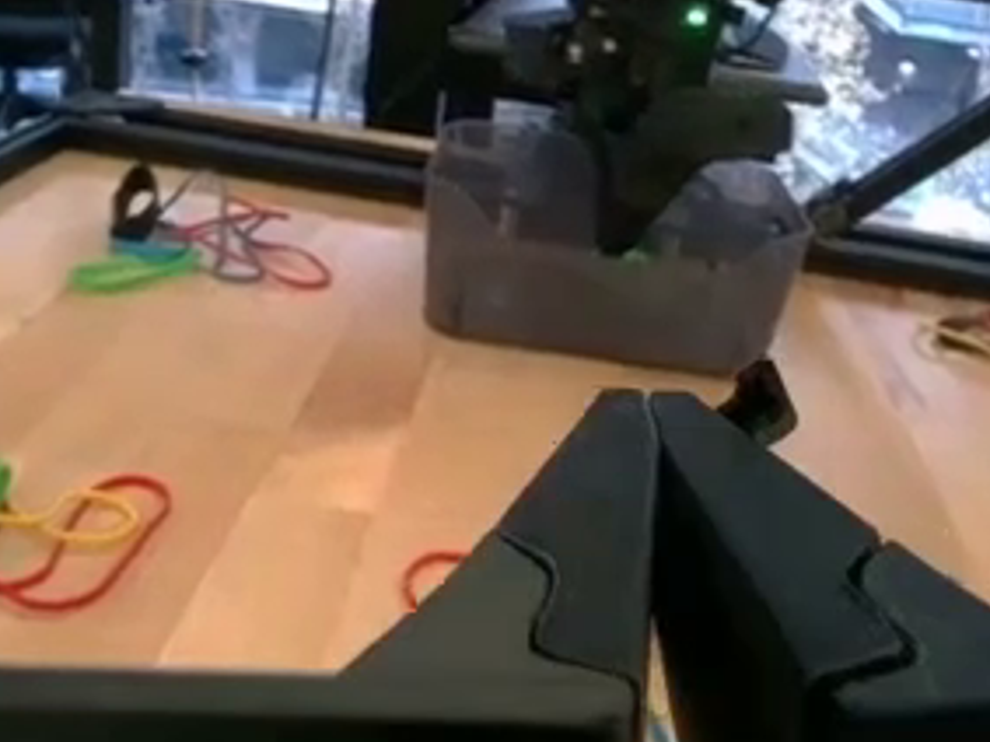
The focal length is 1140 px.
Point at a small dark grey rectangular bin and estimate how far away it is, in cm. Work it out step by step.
Pixel: (676, 306)
Endpoints: (427, 221), (790, 276)
Size in the image = sqrt((790 - 427)^2 + (276 - 221)^2) = 367 px
Physical size ≈ 18.1 cm
Distance = focal length * physical size / size in the image = 1140 * 18.1 / 367 = 56.2 cm
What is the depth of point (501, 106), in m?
1.074
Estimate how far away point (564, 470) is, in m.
0.086
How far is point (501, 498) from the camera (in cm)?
44.2
